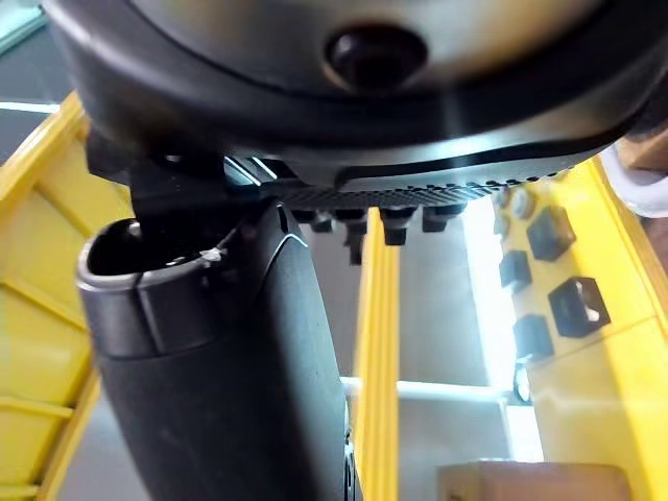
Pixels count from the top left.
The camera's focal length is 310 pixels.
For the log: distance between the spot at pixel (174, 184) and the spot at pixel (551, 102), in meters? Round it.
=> 0.07 m
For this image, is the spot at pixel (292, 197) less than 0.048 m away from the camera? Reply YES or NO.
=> NO
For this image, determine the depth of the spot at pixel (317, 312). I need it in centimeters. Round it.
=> 8 cm
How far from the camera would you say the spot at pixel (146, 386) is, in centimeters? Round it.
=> 5 cm
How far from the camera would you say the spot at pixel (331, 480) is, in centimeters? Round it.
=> 8 cm
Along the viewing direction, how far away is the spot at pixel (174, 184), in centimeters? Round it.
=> 6 cm
